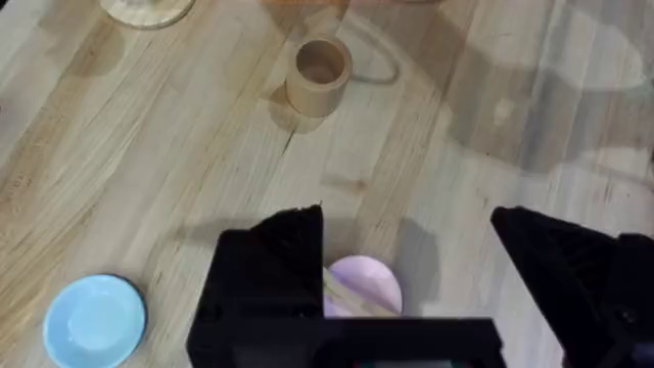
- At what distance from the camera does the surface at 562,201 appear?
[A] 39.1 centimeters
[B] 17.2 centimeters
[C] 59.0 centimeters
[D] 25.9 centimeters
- A
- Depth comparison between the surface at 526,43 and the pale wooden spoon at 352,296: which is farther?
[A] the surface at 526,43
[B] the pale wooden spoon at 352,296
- A
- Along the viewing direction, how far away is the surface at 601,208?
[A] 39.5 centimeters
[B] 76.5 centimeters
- A
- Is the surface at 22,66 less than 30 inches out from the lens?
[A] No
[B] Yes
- B
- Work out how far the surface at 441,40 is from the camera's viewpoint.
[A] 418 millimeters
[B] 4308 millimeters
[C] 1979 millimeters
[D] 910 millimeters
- A
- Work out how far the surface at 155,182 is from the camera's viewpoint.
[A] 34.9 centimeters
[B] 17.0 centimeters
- A
